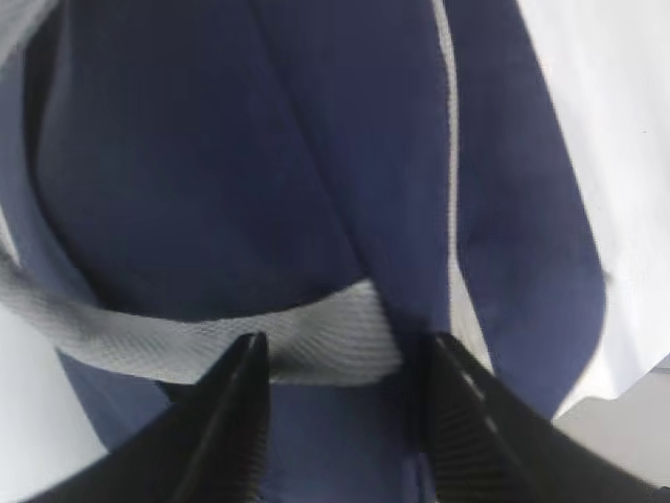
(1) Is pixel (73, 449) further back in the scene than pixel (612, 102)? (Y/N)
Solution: N
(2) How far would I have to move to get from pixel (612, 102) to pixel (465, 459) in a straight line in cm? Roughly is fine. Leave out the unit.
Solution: 61
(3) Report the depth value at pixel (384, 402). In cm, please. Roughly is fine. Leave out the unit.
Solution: 12
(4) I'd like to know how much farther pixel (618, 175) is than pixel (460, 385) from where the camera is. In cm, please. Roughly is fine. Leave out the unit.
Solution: 48
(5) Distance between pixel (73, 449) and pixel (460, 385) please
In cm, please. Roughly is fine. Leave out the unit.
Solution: 25
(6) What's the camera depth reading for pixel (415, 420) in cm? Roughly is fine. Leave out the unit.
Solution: 12
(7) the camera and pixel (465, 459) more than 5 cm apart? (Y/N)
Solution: Y
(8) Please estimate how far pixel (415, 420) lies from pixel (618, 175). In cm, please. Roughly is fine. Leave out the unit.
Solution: 55
